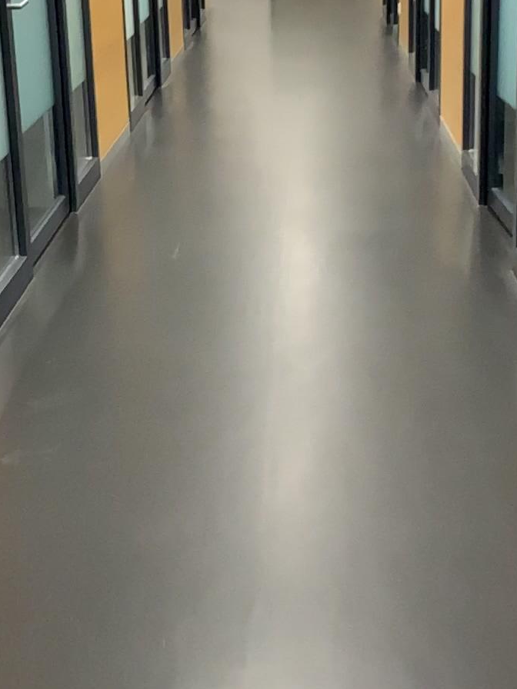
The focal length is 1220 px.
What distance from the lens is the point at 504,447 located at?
3202 millimetres

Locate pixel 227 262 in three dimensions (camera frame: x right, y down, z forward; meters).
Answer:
(-0.12, -0.31, 4.61)

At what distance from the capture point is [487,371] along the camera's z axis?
3660mm

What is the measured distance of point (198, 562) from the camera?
108 inches

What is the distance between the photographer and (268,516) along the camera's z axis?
2925 mm

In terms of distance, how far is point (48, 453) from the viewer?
326cm

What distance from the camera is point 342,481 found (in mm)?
3067

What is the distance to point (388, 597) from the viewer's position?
260 cm

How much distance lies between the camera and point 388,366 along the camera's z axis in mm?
3718

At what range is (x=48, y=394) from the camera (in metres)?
3.61
